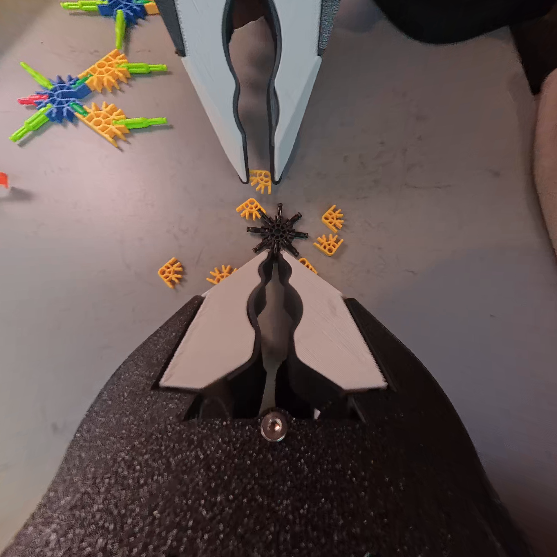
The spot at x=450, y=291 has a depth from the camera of 154 millimeters.
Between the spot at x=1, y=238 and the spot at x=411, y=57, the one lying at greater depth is the spot at x=411, y=57.
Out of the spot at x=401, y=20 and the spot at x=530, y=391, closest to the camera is the spot at x=530, y=391.
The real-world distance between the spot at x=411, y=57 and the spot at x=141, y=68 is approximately 219 millimeters.
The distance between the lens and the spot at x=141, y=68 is 181 millimeters.
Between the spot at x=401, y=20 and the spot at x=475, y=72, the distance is 76 millimeters.
